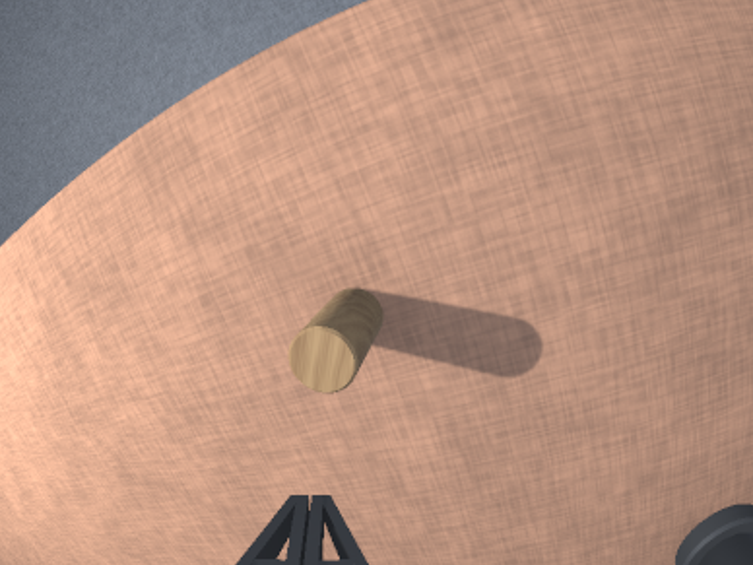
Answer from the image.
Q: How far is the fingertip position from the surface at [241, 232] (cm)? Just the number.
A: 20.7
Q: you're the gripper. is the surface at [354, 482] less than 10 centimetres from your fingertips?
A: Nope.
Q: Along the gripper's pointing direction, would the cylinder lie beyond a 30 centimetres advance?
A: Nope.
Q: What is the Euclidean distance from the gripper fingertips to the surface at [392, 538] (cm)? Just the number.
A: 26.5
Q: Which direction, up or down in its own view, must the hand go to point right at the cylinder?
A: up
